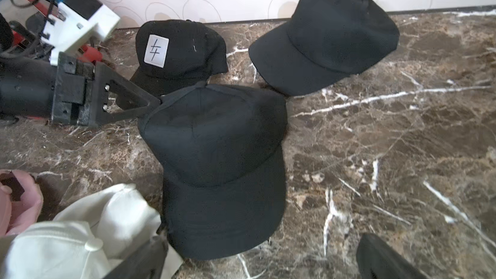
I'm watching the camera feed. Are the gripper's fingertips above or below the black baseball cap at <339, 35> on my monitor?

Below.

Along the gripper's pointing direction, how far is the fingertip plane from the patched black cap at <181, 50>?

Approx. 31.5 cm.

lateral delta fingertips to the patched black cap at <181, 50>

Left by 14.9 cm.

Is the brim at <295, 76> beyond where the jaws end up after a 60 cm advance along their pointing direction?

Nope.

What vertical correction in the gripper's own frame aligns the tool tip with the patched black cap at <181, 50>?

Up by 4.8 cm.

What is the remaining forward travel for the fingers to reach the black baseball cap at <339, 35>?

Approx. 25.9 cm.

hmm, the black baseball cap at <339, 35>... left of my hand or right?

Right.

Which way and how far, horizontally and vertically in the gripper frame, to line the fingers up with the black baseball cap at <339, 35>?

Right by 10.8 cm, up by 7.3 cm.

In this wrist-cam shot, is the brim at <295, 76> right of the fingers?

Yep.

